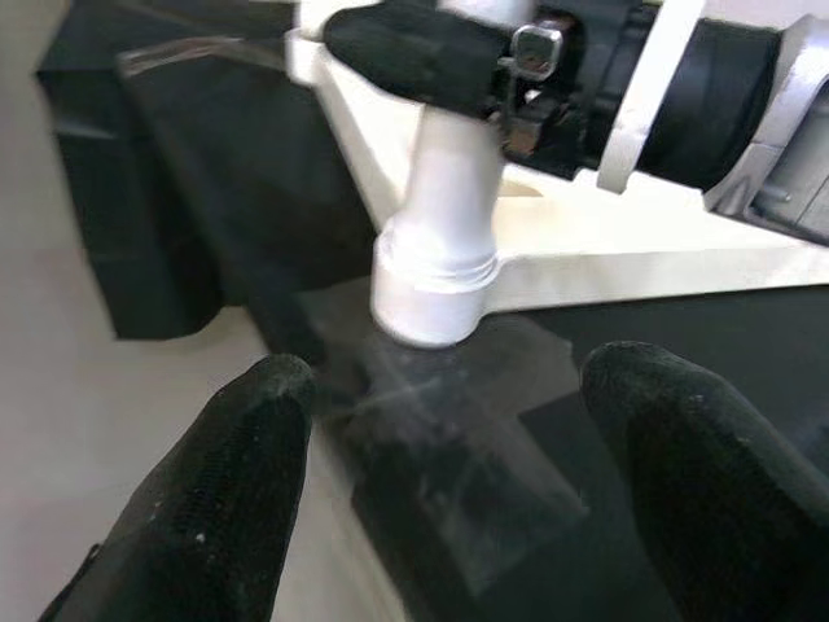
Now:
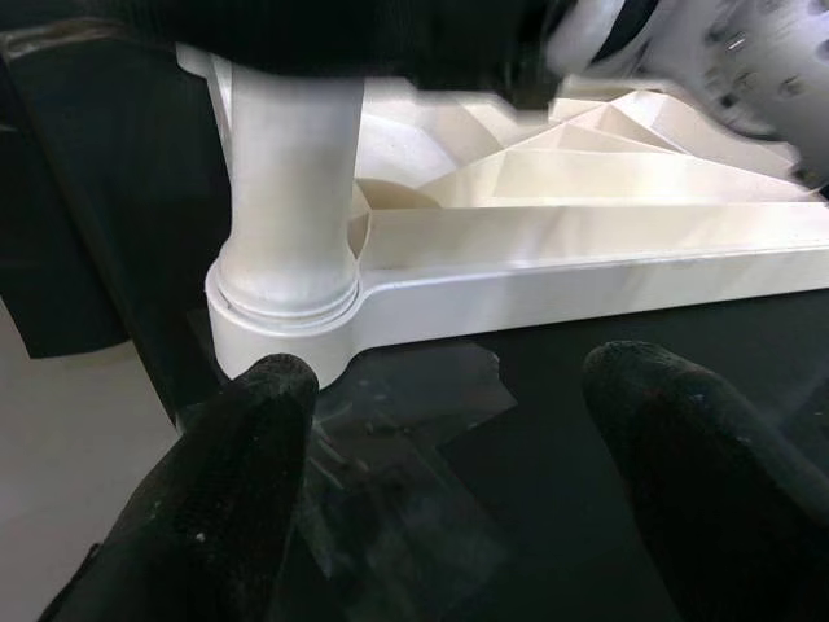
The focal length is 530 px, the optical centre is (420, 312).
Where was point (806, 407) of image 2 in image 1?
out of view
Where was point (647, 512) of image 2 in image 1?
on the gripper
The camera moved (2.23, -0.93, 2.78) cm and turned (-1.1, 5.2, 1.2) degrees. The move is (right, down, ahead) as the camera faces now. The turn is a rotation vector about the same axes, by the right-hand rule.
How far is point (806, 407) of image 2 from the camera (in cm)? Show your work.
In image 1: out of view, so can't triangulate
Depth by eye ≈ 28.3 cm
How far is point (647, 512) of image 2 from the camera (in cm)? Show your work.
In image 1: it moves with the camera, so can't triangulate
Depth by eye ≈ 7.8 cm
